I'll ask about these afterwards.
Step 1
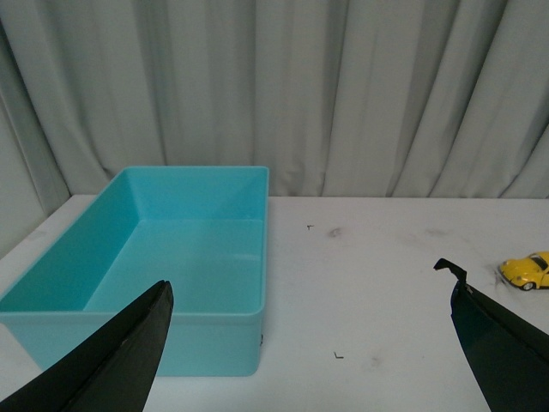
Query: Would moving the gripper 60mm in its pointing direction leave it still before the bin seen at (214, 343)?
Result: yes
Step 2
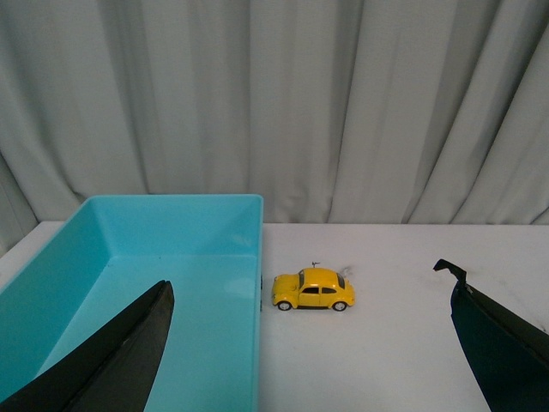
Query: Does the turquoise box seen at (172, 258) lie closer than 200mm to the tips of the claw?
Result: no
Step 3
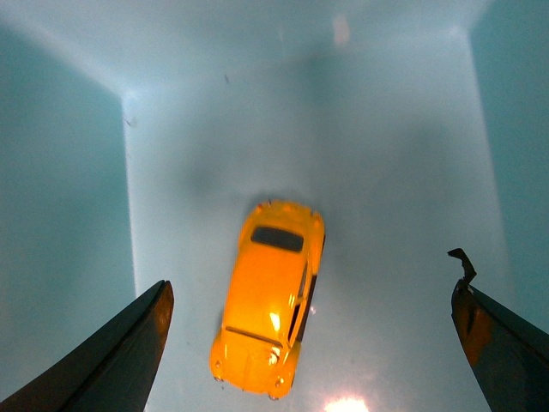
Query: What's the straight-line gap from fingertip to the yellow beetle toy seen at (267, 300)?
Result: about 60mm
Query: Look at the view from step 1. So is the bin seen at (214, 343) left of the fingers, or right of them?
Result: left
